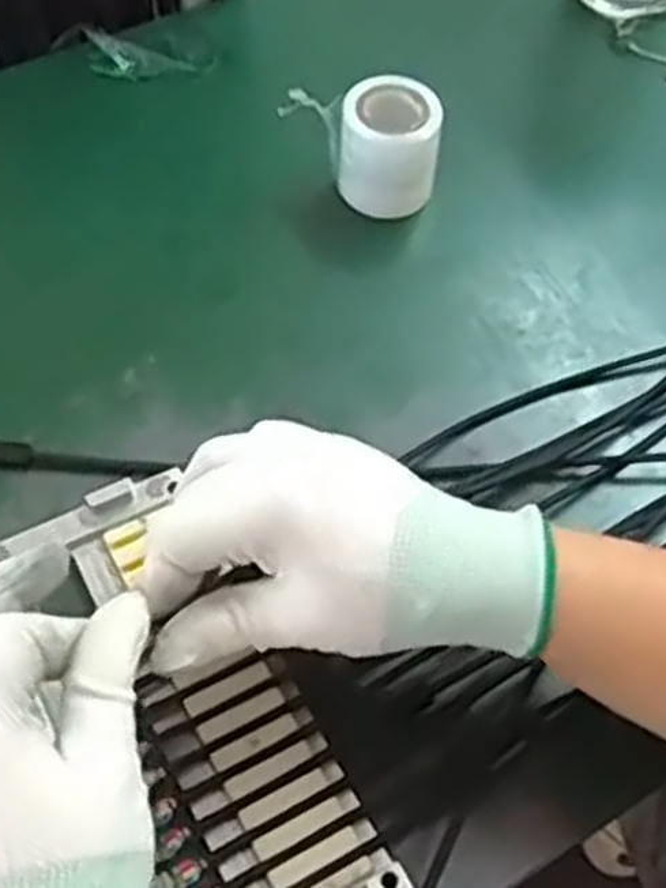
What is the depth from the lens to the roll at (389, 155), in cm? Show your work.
Edges: (389, 74), (389, 220)
Real span across the line of sight ≈ 7.6 cm
Apparent span = 220 - 74 = 146 px
Focal length ≈ 1070 px
Depth = focal length × real span / apparent span = 1070 × 7.6 / 146 = 55.7 cm
